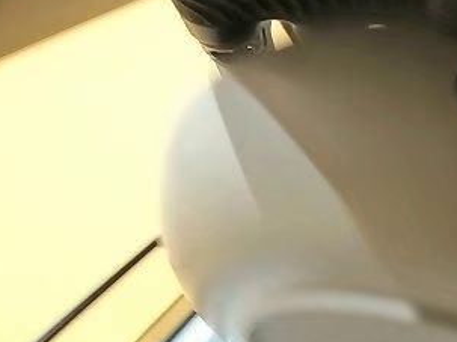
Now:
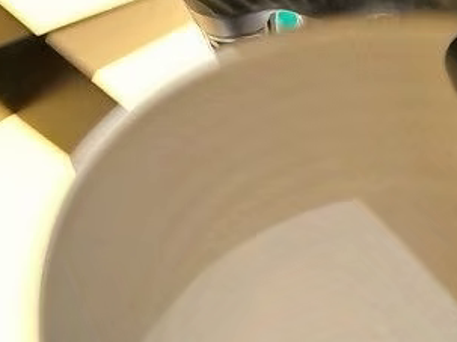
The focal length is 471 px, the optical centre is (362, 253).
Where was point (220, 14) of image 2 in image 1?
on the gripper
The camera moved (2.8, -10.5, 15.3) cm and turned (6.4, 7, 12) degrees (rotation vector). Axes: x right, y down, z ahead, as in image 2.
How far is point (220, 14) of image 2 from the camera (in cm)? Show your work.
Same point in image 1: it moves with the camera, so can't triangulate
Estimated depth ≈ 10.0 cm
